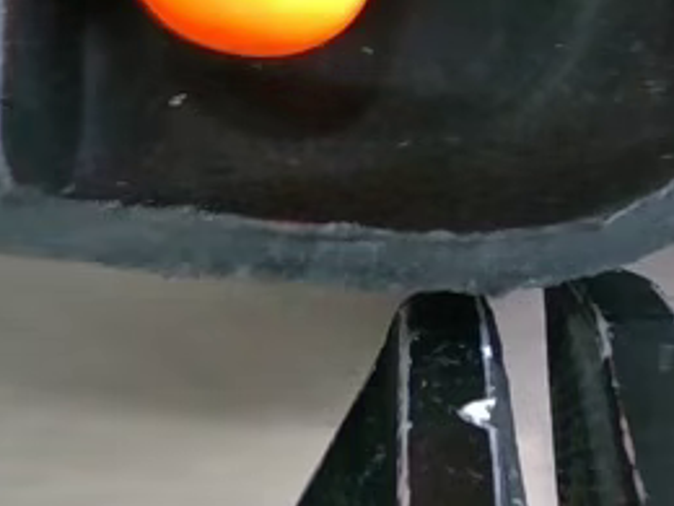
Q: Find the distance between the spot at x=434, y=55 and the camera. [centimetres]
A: 10.3 centimetres
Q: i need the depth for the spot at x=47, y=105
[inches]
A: 3.5 inches
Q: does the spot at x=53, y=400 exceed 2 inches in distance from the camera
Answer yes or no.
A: yes
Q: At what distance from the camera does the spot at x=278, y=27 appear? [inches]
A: 3.3 inches
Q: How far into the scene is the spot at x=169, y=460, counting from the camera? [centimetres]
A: 10.2 centimetres
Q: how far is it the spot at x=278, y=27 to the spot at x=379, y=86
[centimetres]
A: 1.9 centimetres
